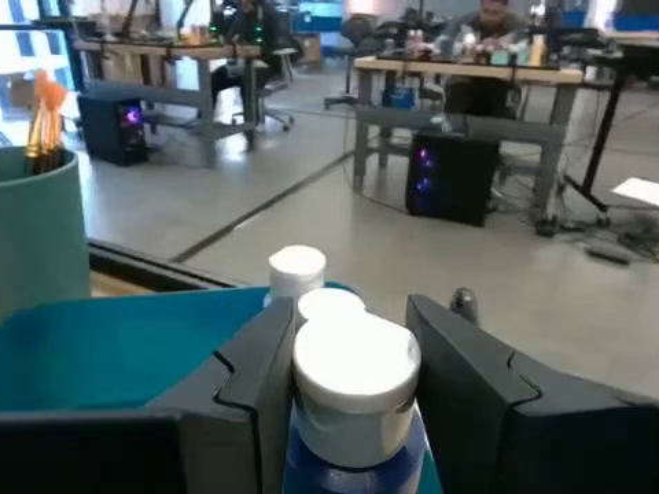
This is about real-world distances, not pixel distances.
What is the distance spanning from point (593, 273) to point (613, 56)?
1.270 meters

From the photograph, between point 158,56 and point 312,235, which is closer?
point 312,235

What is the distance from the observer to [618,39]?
2.469 m

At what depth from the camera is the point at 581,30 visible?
2511mm

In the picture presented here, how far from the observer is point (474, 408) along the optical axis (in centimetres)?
7.3

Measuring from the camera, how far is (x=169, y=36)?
3226mm

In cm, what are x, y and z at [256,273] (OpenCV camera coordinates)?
(-32.9, 11.9, 199.4)

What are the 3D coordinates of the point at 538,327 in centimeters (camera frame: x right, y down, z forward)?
(80.5, 30.9, 173.8)

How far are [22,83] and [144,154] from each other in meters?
2.072

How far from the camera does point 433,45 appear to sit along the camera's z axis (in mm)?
2636

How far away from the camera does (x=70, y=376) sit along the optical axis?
9.77 inches

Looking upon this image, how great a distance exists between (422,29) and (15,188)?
9.712 feet

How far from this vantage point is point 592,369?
60.50 inches

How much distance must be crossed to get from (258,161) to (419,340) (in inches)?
137.94

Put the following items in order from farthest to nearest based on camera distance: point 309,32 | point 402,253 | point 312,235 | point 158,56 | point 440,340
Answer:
point 309,32 > point 158,56 > point 312,235 > point 402,253 > point 440,340

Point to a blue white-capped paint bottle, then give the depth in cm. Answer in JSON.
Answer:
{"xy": [353, 369], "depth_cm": 8.5}

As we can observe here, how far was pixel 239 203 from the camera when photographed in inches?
106.74

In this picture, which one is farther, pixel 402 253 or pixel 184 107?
pixel 184 107
